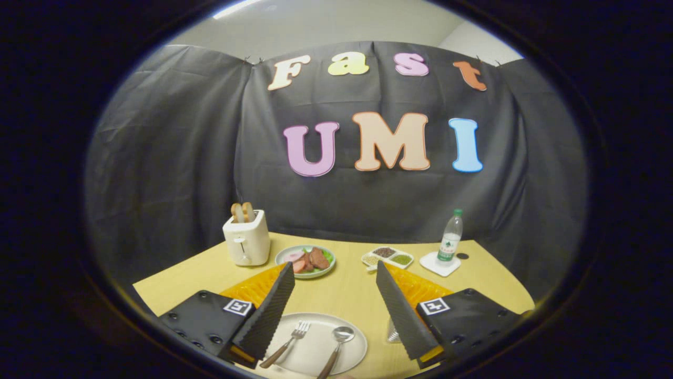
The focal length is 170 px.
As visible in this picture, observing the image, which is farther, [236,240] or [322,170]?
[322,170]

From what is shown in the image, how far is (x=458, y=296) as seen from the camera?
0.06 metres

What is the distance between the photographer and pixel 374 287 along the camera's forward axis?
0.43 meters

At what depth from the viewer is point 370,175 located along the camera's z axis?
782 millimetres

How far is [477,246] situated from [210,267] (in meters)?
1.12

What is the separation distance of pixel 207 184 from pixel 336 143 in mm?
772

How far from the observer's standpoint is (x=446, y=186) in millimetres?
703

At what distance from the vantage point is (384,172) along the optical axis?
30.12 inches

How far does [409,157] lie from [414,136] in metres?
0.12

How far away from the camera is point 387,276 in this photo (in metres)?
0.11

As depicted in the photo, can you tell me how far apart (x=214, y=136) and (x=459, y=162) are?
131.4 cm

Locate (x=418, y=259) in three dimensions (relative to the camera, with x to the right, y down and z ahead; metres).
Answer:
(0.295, 0.270, 0.564)

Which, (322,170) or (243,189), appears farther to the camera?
(243,189)

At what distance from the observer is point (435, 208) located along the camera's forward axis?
73.7 cm

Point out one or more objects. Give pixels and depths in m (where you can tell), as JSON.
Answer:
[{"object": "fork", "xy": [288, 343]}, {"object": "bottle", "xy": [450, 238], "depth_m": 0.461}, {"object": "table", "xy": [347, 295], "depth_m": 0.404}, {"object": "coaster", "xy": [439, 265], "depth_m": 0.490}, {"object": "holder", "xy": [391, 332]}, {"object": "toaster", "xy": [246, 243], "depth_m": 0.487}]

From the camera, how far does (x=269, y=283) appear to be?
9.8 cm

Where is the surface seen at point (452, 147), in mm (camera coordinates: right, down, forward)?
(531, -265, 656)

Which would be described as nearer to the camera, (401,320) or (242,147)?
(401,320)
